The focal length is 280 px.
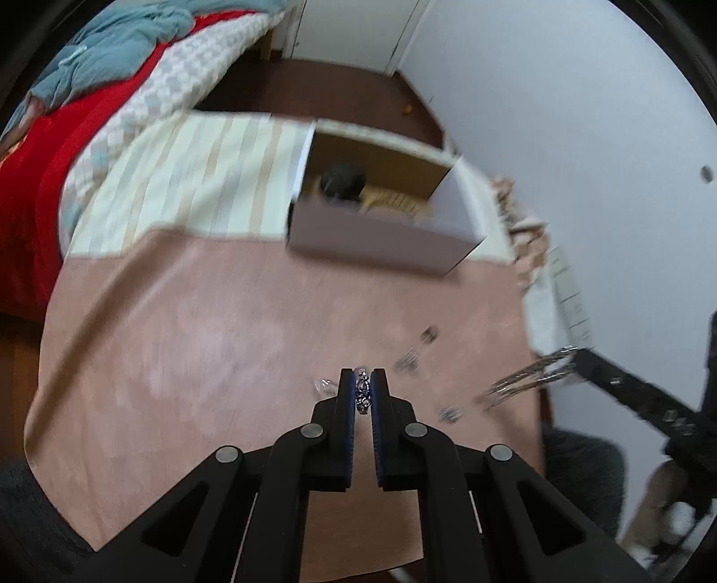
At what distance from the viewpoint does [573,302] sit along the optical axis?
686mm

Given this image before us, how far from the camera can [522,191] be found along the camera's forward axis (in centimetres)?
86.3

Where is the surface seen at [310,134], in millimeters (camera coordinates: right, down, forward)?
(-52, -175, 242)

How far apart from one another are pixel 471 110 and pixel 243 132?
1276 millimetres

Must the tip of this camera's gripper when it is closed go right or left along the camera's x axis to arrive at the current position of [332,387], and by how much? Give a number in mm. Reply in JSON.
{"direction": "left", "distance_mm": 23}

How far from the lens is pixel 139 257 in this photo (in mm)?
186

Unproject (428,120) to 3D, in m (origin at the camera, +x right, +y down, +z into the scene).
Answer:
(0.429, -1.155, 1.413)

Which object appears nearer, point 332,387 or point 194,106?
point 332,387

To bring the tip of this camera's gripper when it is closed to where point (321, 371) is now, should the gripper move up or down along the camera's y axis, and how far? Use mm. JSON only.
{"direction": "down", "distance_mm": 22}

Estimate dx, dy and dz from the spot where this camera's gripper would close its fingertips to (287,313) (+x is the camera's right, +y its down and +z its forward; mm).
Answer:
(-64, -27, 105)

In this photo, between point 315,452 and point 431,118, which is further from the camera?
point 431,118

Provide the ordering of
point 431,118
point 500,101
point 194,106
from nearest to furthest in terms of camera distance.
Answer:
point 194,106
point 500,101
point 431,118

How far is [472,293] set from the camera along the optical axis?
0.313 metres

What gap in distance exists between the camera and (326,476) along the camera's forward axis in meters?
0.062

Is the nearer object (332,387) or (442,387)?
(332,387)

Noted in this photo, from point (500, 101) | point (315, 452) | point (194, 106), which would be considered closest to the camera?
point (315, 452)

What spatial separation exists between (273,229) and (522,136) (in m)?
1.082

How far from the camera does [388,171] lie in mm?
309

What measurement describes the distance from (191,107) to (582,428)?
1.359 meters

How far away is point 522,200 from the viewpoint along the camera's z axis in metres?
0.873

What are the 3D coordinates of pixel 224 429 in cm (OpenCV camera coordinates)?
(-10.6, 9.8, 18.0)

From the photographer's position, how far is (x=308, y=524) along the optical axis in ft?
0.545

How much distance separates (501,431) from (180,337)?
33.1 cm

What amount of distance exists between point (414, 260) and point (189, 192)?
0.830ft

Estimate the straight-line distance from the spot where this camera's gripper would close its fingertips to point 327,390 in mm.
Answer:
100

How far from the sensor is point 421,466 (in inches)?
2.53

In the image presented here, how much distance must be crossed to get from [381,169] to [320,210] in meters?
0.141
